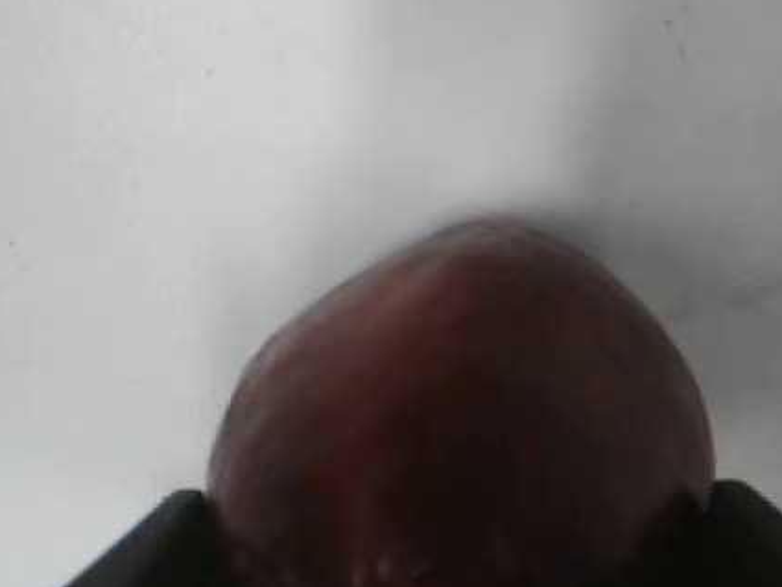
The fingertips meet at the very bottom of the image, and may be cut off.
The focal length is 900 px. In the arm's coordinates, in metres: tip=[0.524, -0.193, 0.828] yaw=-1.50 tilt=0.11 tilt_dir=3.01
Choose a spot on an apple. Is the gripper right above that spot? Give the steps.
Apple: pixel (458, 425)
Where the gripper would land: (461, 560)
Offset right in the image ≈ -0.001 m
Offset up in the image ≈ 0.029 m
Image right, in the arm's axes = (cos(yaw), sin(yaw)) = (cos(-1.50), sin(-1.50)) = (0.071, -0.997)
Image up, in the arm's axes = (-sin(yaw), cos(yaw)) = (0.997, 0.071)
Move = offset right · image right + offset up · image up = -0.001 · (0.071, -0.997) + 0.029 · (0.997, 0.071) = (0.029, 0.003) m
New position = tip + move = (0.524, -0.193) + (0.029, 0.003) = (0.553, -0.190) m
Distance to move = √(0.029² + 0.003²) = 0.029 m
Lined up (within 0.02 m)? 0.029 ≥ 0.02, so no
